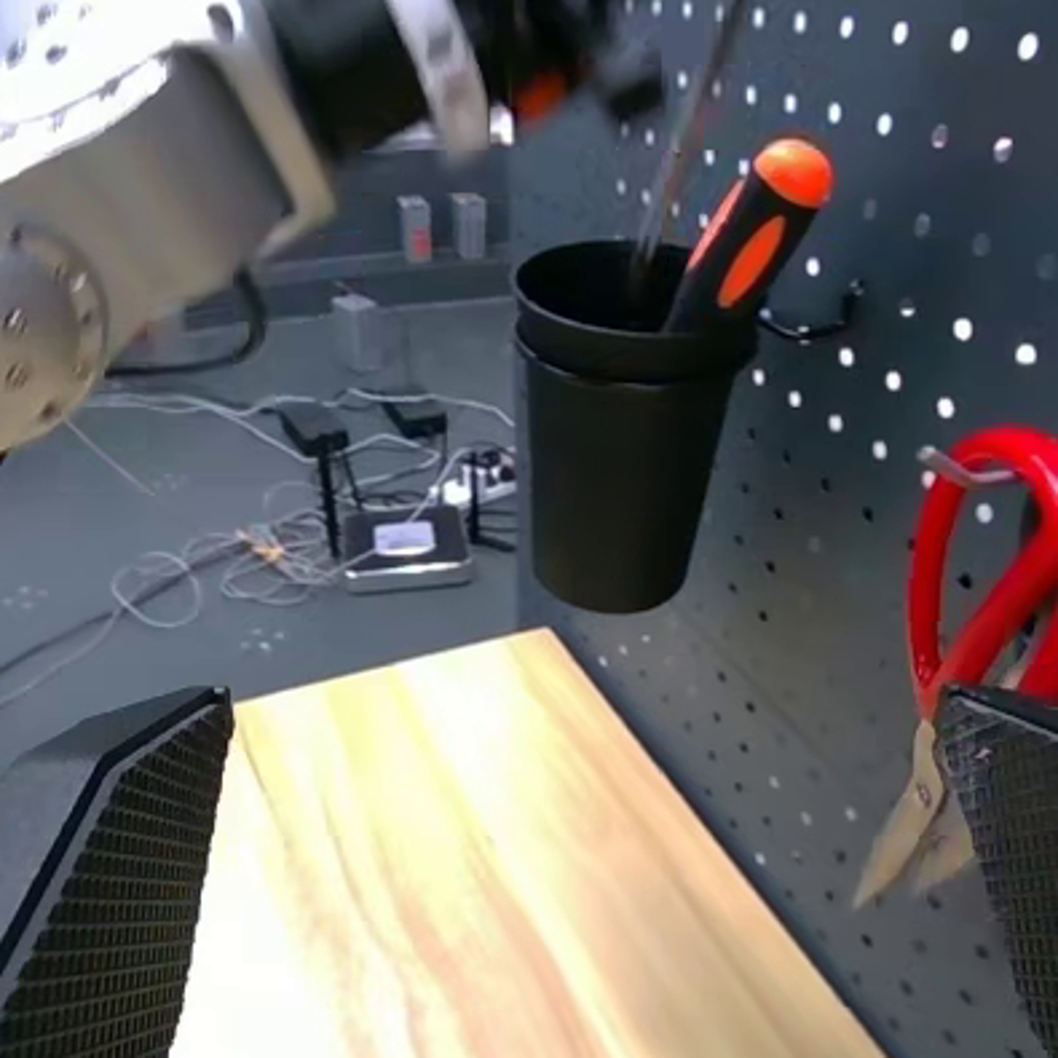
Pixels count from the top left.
Looking at the picture, what's the actual width of the slim red-handled screwdriver seen at (762,220)? Tell me briefly.
The slim red-handled screwdriver seen at (762,220) measures 23 millimeters across.
Checking: how far is the slim red-handled screwdriver seen at (762,220) from my camera right now? Tell me briefly.
From the lens, the slim red-handled screwdriver seen at (762,220) is about 285 millimeters away.
